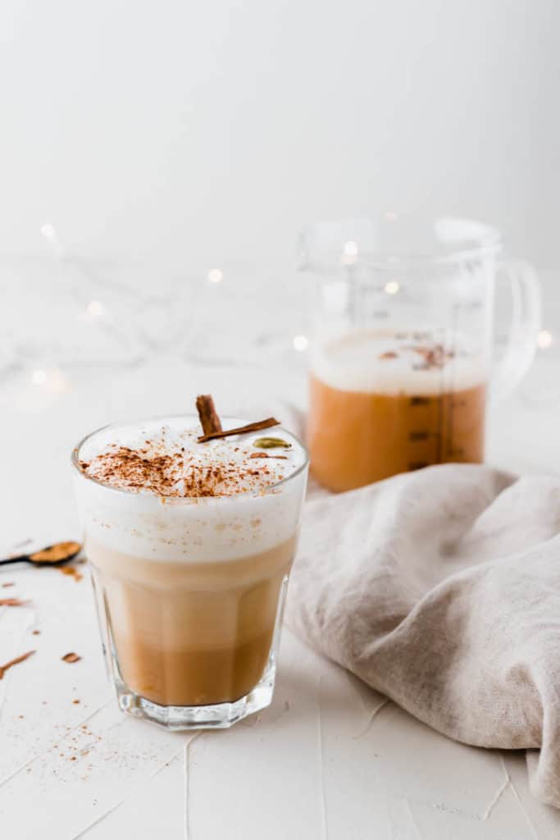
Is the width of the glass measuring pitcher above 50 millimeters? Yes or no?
Yes

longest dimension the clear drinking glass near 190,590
Approximately 115 millimeters

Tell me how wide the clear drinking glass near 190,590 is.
Approximately 72 millimeters

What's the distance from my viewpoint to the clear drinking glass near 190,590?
Approximately 560 millimeters

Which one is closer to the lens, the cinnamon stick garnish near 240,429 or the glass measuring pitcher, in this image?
The cinnamon stick garnish

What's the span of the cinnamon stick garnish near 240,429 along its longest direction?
Approximately 32 millimeters

